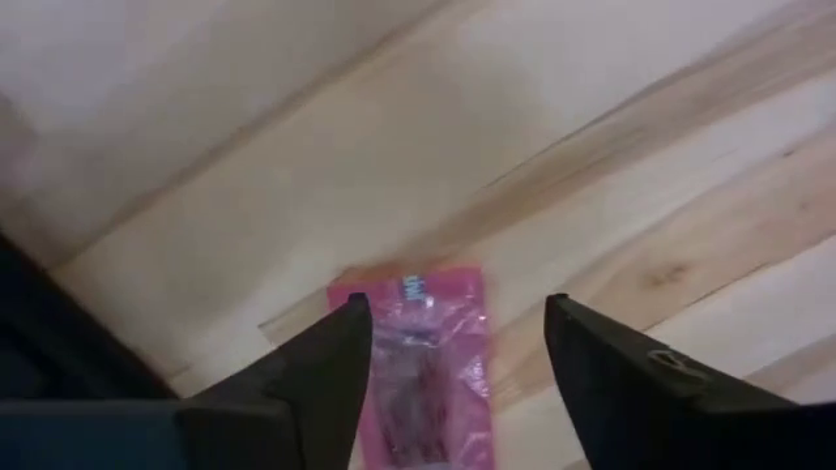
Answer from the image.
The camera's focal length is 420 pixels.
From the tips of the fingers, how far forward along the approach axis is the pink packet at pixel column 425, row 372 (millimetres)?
46

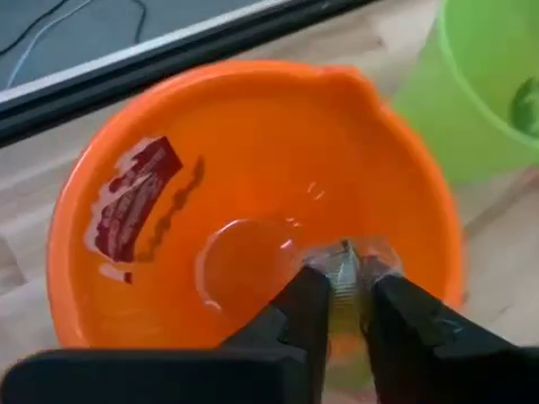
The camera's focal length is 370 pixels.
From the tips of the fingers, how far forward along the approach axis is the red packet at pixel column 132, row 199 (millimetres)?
67

